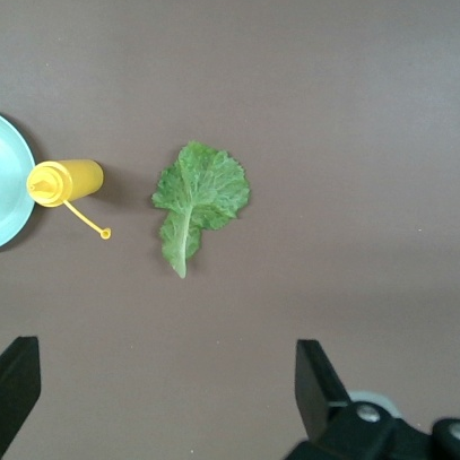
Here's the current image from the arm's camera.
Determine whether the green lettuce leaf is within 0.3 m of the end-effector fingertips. nope
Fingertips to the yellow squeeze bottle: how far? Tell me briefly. Estimated at 0.314 m.
